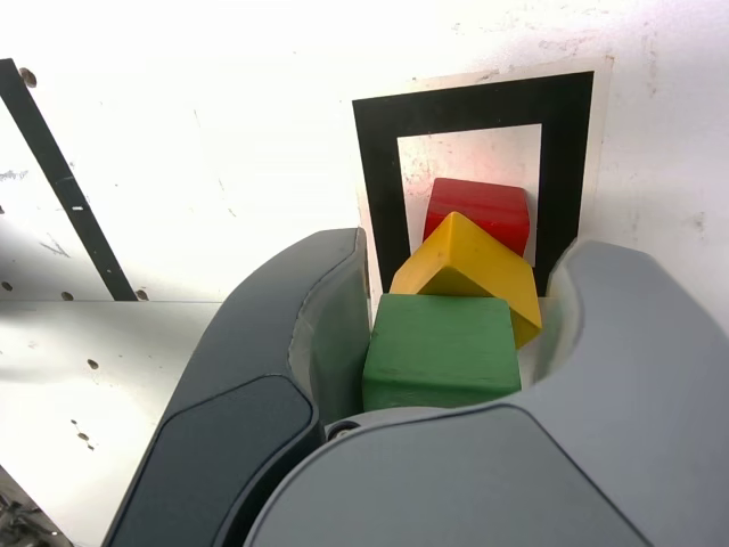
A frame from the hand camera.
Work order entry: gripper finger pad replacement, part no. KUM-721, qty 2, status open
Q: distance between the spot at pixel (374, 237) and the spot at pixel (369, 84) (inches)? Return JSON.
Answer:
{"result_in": 2.9}
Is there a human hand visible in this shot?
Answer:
No, there's no human hand in view.
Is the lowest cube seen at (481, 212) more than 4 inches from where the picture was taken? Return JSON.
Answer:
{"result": true}
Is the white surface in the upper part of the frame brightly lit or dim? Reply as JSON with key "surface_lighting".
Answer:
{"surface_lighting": "bright"}
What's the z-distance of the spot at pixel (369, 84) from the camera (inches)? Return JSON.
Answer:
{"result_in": 7.5}
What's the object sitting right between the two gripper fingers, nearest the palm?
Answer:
It's a green block.
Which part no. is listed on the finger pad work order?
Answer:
The listed part number is KUM-721.
